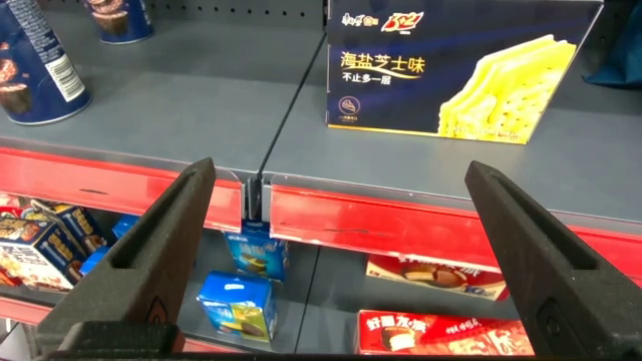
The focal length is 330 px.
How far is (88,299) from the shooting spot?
2.57 inches

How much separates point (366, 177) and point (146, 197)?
0.176 m

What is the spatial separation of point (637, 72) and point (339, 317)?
0.506m

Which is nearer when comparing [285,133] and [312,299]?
[285,133]

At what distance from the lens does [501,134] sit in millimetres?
262

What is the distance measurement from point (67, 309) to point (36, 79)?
301 millimetres

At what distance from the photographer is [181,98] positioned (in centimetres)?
32.2

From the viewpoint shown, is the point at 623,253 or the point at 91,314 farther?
the point at 623,253

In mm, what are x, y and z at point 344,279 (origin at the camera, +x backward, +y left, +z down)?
(-619, -48, 187)

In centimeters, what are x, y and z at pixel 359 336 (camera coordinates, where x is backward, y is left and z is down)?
(-46.5, -5.8, 22.2)

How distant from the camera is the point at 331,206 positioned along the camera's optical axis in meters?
0.236

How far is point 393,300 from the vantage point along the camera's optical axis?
1.945 ft

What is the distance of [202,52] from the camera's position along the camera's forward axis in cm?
39.9

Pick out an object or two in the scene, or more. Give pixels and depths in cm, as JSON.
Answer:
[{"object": "navy cracker box", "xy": [456, 66], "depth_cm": 23.0}]

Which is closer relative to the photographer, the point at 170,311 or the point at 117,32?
the point at 170,311

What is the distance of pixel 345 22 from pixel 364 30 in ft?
0.046

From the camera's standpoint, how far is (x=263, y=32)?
44.7 cm

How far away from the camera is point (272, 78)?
1.152 feet
